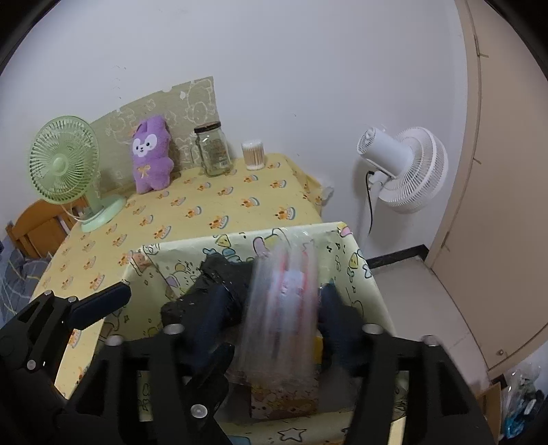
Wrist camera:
> Estimate depth: pixel (418, 130). Give it in centimetres. Leave out the unit.
46.7
> Say how much deeper pixel (377, 221) sits than pixel (254, 185). Give it in centimetres. Leave out the unit.
41.5
> Is pixel (344, 254) more than 24cm from where the picture was taken? Yes or no?
no
> How far off is pixel (280, 69) from whoever took this picture? Give it in centimetres. Leave out the unit.
46.8
> what depth is pixel (139, 309) at
Give it in centimetres. Leave out the unit.
14.8
> What's the camera depth reading for pixel (260, 296)? Give it in centimetres. Leave out the unit.
10.9
